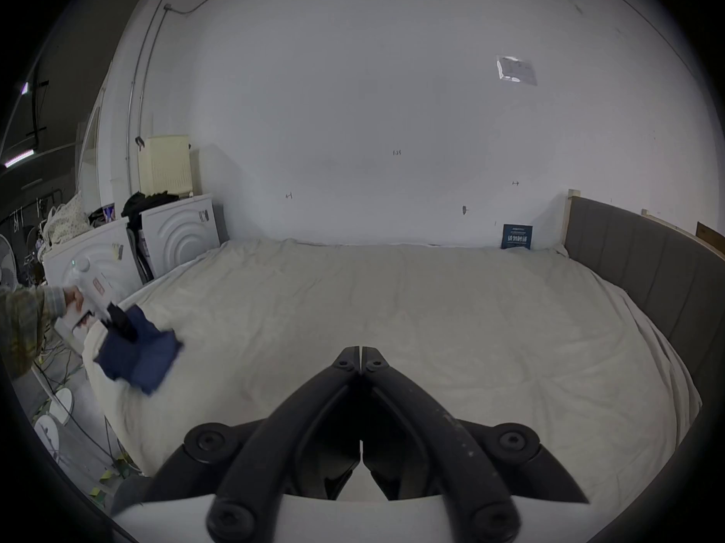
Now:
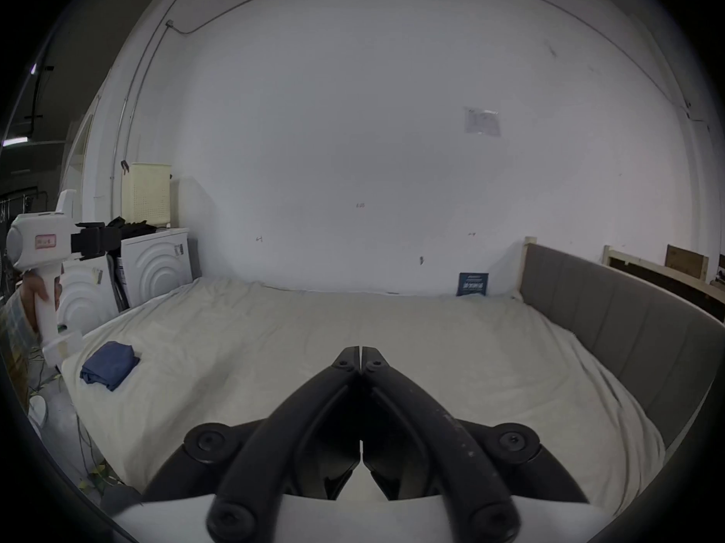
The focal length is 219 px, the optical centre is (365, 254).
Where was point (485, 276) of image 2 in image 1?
[529, 229]
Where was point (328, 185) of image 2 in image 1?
[361, 133]
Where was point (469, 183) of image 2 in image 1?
[510, 130]
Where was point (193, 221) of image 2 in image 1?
[217, 186]
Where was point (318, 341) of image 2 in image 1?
[363, 293]
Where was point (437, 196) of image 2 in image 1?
[478, 143]
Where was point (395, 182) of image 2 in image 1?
[433, 127]
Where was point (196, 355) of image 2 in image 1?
[226, 316]
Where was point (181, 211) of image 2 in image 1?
[203, 178]
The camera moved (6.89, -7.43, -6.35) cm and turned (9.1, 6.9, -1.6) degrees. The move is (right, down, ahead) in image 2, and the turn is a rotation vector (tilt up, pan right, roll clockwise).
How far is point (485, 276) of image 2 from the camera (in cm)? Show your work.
Same point in image 1: (529, 229)
Lens distortion: too large to triangulate
Depth ~ 111.4 cm
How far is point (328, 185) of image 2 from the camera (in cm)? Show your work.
Same point in image 1: (361, 133)
Lens distortion: too large to triangulate
Depth ~ 115.0 cm
